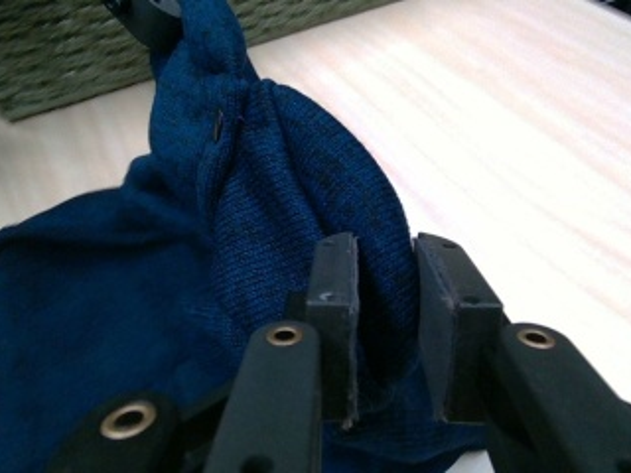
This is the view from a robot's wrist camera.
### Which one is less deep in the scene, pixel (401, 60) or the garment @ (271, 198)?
garment @ (271, 198)

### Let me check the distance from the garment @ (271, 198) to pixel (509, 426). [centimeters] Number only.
7.1

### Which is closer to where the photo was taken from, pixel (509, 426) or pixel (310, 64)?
pixel (509, 426)

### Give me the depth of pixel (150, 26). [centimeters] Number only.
16.2

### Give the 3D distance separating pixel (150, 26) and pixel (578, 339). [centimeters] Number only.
23.2

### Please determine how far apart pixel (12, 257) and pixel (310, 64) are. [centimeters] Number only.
24.2

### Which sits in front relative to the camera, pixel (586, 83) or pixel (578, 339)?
pixel (578, 339)

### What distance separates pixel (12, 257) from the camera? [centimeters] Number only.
22.4

